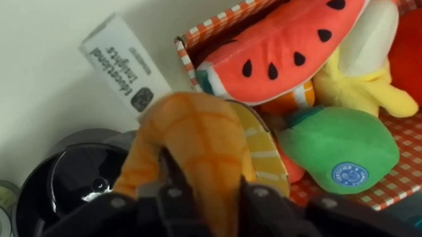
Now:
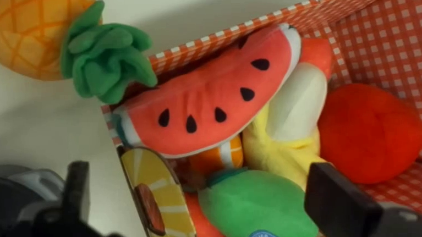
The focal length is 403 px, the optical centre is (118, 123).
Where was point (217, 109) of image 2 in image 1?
[296, 54]
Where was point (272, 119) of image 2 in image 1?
[344, 55]
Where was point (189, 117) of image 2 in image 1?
[270, 64]
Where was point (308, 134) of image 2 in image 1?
[380, 65]
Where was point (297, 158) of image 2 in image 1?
[371, 90]
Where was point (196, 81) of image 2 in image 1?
[273, 29]
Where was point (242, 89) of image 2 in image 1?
[319, 31]
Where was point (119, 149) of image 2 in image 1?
hidden
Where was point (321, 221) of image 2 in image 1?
on the gripper
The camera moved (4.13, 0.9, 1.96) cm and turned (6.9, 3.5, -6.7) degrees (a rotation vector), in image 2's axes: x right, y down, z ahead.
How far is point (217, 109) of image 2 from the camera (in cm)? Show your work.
Match in image 1: (296, 54)
Lens distortion: small
With the camera's turn undone = (296, 54) rotated by (-6.9, -3.5, 6.7) degrees = (269, 123)
Shift in x = 269 − 217 = 52 px
Pixels from centre = 269 − 118 = 151 px
Depth = (focal length × move right − pixels from centre × move ahead) ÷ shift = (403 × 4.13 − 151 × 1.96) ÷ 52 = (1664.39 − 295.96) ÷ 52 = 1368.43 ÷ 52 = 26.3 cm
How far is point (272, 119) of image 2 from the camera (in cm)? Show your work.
Match in image 1: (344, 55)
Lens distortion: small
With the camera's turn undone = (344, 55) rotated by (-6.9, -3.5, 6.7) degrees = (314, 130)
Shift in x = 314 − 272 = 42 px
Pixels from centre = 314 − 118 = 196 px
Depth = (focal length × move right − pixels from centre × move ahead) ÷ shift = (403 × 4.13 − 196 × 1.96) ÷ 42 = (1664.39 − 384.16) ÷ 42 = 1280.23 ÷ 42 = 30.5 cm
